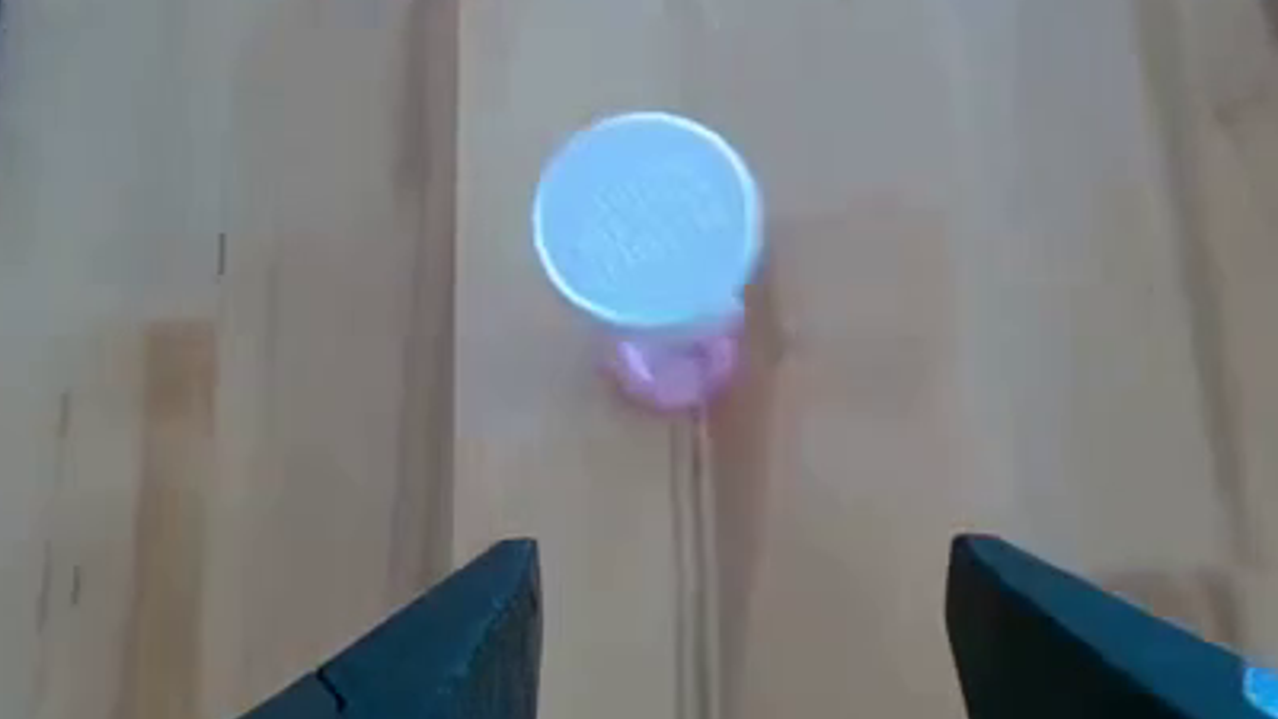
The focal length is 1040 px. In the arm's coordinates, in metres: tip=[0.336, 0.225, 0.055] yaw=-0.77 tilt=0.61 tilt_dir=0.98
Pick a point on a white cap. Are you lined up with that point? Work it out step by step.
White cap: pixel (646, 190)
Going straight down, the gripper lands at: (774, 606)
Offset right in the picture ≈ -0.011 m
Offset up in the picture ≈ 0.043 m
Picture right, in the arm's axes = (cos(yaw), sin(yaw)) = (cos(-0.77), sin(-0.77)) = (0.718, -0.696)
Picture up, in the arm's axes = (-sin(yaw), cos(yaw)) = (0.696, 0.718)
Move = offset right × picture right + offset up × picture up = -0.011 × (0.718, -0.696) + 0.043 × (0.696, 0.718) = (0.022, 0.039) m
Goal = tip + move = (0.336, 0.225) + (0.022, 0.039) = (0.358, 0.264) m
Length of the move = √(0.022² + 0.039²) = 0.045 m
Lined up (within 0.02 m)? 0.045 ≥ 0.02, so no
